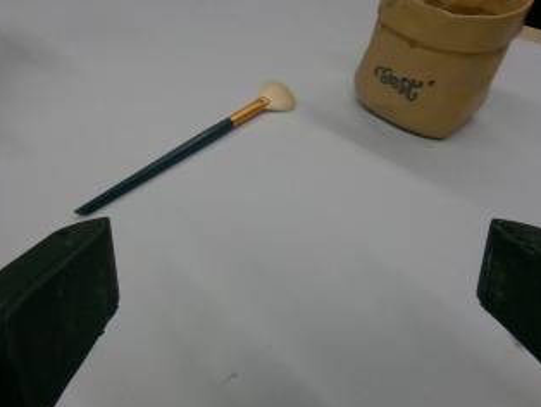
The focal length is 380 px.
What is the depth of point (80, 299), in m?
0.070
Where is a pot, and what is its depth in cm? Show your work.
Position in the image: (440, 69)
Edge pixels: (372, 32), (494, 74)
Size in pixels = sqrt((494 - 372)**2 + (74 - 32)**2) = 129 px
Real size ~ 7.4 cm
Distance = focal length * real size / size in pixels = 380 * 7.4 / 129 = 21.8 cm
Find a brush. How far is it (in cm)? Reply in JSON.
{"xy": [176, 156], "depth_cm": 22.4}
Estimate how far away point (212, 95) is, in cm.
27.7
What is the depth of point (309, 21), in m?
0.368
